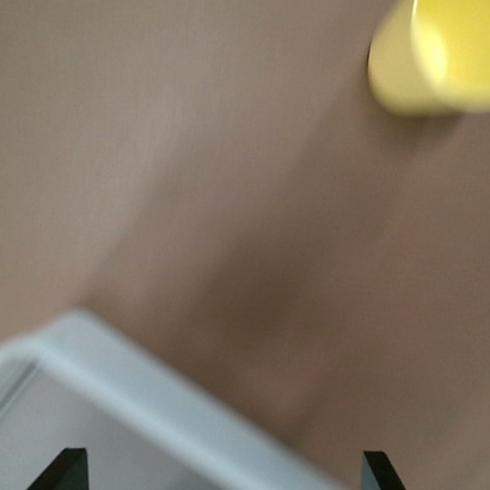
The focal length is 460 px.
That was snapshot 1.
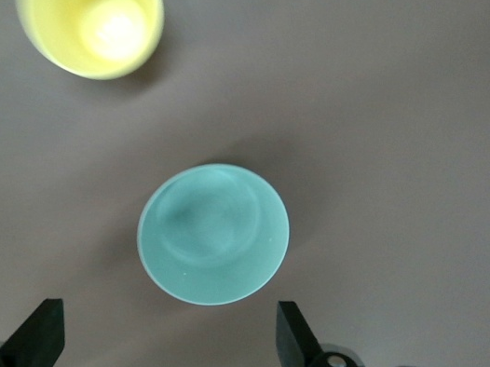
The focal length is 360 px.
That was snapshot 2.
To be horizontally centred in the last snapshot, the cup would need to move right.
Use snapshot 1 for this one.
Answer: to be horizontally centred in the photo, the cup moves left.
